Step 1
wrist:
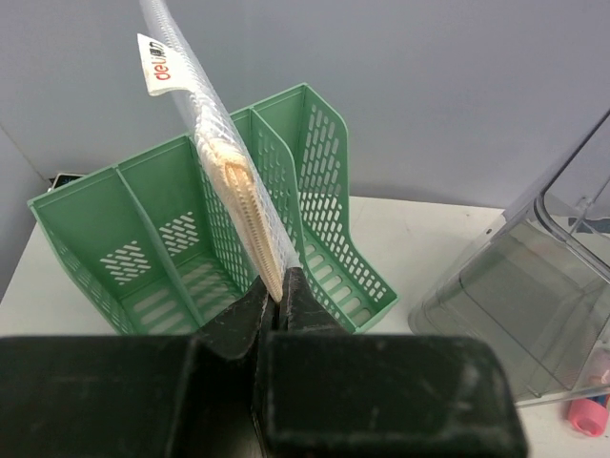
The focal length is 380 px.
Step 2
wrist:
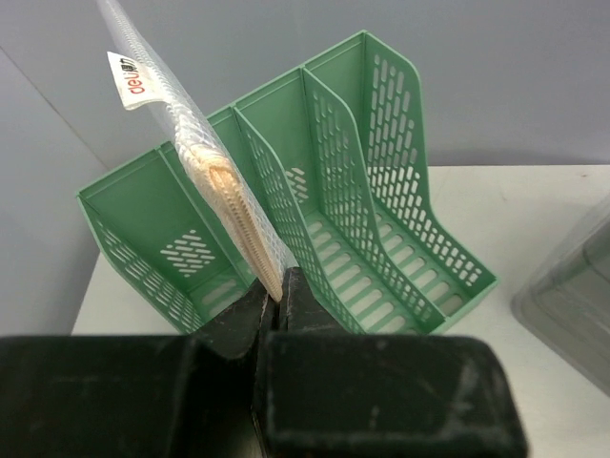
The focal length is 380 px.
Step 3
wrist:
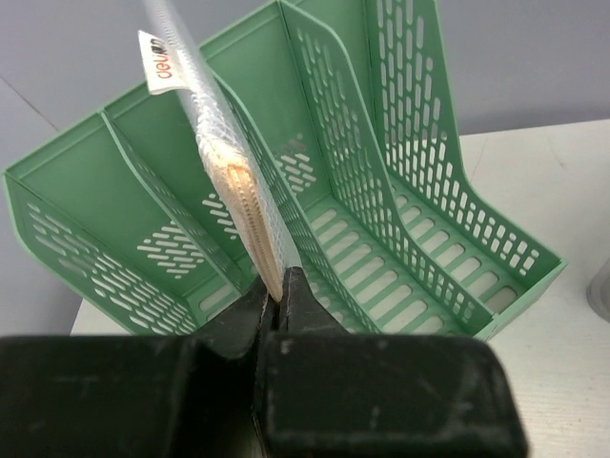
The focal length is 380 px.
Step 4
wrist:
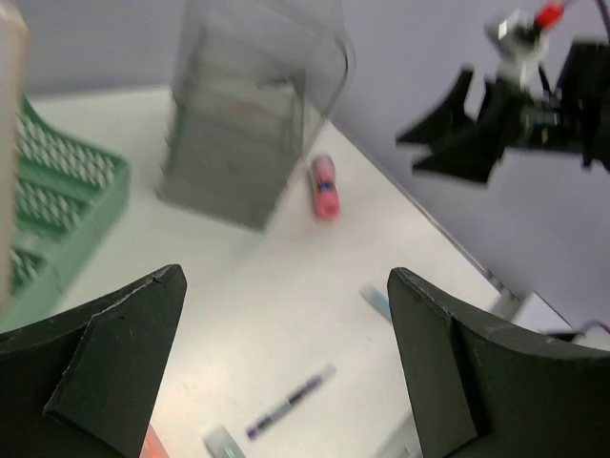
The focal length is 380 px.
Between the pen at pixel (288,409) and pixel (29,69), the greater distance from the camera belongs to pixel (29,69).
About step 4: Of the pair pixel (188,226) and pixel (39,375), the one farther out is pixel (188,226).
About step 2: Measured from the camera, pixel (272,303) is 10 cm away.
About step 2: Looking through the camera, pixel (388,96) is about 41 cm away.
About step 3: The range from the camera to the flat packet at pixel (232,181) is 9 cm.
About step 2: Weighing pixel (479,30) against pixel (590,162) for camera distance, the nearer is pixel (479,30).
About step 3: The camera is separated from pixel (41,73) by 47 cm.
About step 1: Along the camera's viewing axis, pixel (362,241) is 67 cm out.
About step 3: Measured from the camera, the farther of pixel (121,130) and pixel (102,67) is pixel (102,67).
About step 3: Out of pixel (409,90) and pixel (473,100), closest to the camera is pixel (409,90).
